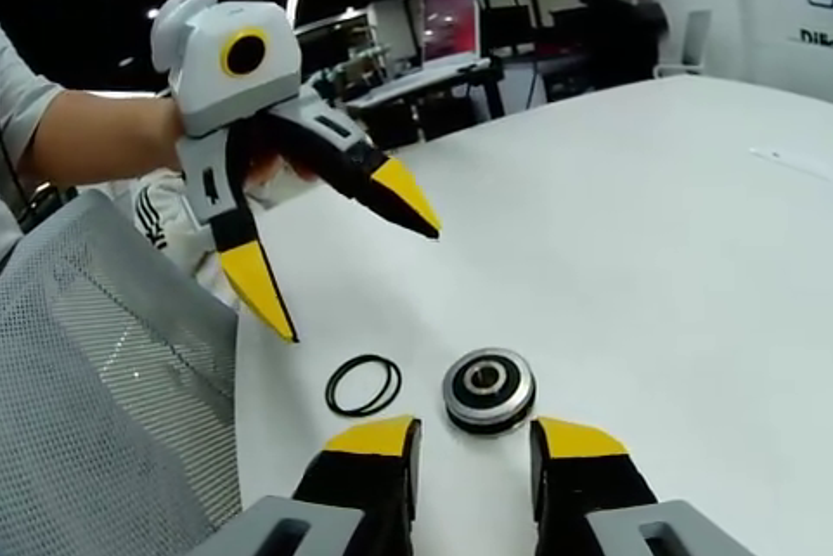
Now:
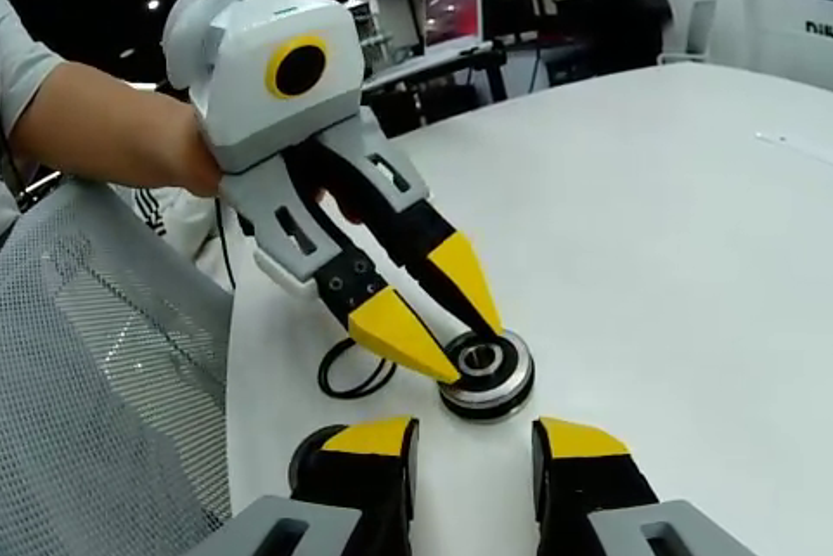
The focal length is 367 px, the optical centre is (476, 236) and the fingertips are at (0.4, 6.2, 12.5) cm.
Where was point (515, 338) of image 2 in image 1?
[517, 358]
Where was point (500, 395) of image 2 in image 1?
[503, 411]
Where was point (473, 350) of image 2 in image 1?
[478, 369]
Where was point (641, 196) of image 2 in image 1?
[636, 214]
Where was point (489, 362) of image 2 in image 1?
[493, 382]
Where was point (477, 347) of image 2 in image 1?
[481, 366]
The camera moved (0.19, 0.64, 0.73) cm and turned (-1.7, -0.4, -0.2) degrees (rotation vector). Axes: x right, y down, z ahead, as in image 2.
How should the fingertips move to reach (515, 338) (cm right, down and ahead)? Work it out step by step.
Same point in image 1: (517, 358)
Lens distortion: small
With the camera's turn undone = (517, 358) rotated by (1.7, 0.4, 0.2) degrees = (519, 346)
Shift in y = 346 − 338 = 8 px, too small to triangulate
Estimated depth ≈ 15.5 cm
Right of the camera = (x − centre x) × depth / focal length = (515 − 476) × 15.5 / 367 = 1.6 cm
Down from the camera = (y − centre y) × depth / focal length = (338 − 236) × 15.5 / 367 = 4.3 cm
Offset = (right, down, depth) − fingertips = (1.6, 4.3, 15.5) − (0.4, 6.2, 12.5) = (1.2, -1.9, 3.0) cm
Between the fingers? no
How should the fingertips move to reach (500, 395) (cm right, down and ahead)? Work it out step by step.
Same point in image 1: (503, 411)
Lens distortion: small
With the camera's turn undone = (503, 411) rotated by (1.7, 0.4, 0.2) degrees = (505, 398)
Shift in x = 505 − 500 = 5 px, too small to triangulate
Estimated depth ≈ 13.4 cm
Right of the camera ≈ 1.0 cm
Down from the camera ≈ 6.2 cm
Offset = (right, down, depth) − fingertips = (1.0, 6.2, 13.4) − (0.4, 6.2, 12.5) = (0.6, 0.0, 0.9) cm
Between the fingers? maybe
